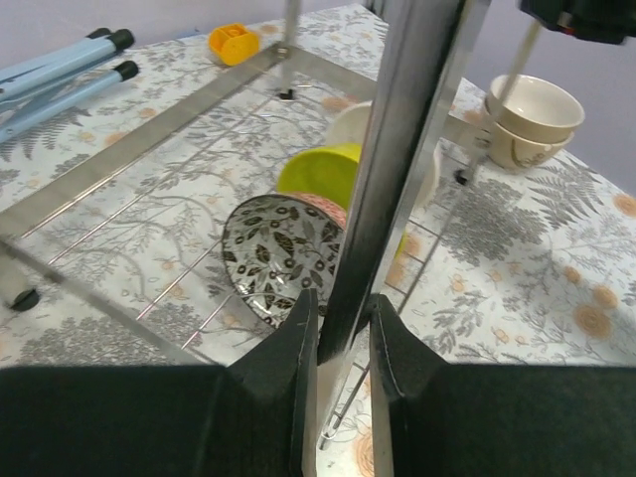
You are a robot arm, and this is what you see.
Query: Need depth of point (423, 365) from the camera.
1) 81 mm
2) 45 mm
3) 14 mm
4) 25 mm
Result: 1) 81 mm
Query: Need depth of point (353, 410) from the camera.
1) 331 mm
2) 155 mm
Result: 1) 331 mm
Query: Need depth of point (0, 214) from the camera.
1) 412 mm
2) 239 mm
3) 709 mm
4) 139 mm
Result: 1) 412 mm
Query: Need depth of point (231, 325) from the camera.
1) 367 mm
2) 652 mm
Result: 1) 367 mm
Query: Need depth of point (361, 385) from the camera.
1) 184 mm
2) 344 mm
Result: 2) 344 mm
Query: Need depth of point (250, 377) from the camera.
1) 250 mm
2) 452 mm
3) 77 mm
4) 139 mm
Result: 3) 77 mm
